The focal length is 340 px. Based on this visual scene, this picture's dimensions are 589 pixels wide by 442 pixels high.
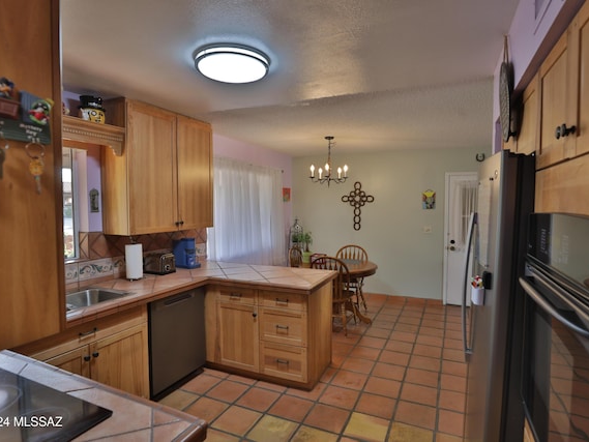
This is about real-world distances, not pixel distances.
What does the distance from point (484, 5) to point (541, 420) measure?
4.95 feet

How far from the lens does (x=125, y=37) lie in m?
1.64

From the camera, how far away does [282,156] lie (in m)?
5.52

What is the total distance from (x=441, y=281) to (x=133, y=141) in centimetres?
442

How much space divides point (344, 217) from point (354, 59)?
3.82 meters

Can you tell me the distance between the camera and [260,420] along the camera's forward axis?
89.4 inches

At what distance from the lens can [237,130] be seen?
12.6 ft

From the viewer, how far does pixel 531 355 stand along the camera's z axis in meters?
1.09

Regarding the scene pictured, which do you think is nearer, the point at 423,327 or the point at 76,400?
the point at 76,400

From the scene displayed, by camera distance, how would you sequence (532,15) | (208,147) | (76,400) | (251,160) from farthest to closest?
(251,160), (208,147), (532,15), (76,400)

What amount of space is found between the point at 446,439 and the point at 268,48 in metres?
2.51

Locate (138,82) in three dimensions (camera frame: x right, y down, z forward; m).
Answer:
(-1.03, -0.92, 2.25)

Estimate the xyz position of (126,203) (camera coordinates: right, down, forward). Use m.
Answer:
(-1.28, -0.13, 2.60)

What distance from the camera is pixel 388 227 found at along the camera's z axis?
17.2 feet

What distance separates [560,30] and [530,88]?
1.22ft

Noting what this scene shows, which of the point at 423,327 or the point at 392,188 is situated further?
the point at 392,188

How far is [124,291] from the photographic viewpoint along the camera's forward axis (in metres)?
2.43

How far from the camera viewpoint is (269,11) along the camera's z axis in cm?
141

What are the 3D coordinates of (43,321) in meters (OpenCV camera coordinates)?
(-0.76, 0.31, 1.04)

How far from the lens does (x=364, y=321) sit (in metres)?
4.08

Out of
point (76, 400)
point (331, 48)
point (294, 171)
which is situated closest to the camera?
point (76, 400)

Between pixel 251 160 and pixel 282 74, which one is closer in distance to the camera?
pixel 282 74

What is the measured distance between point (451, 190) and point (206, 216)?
351 centimetres
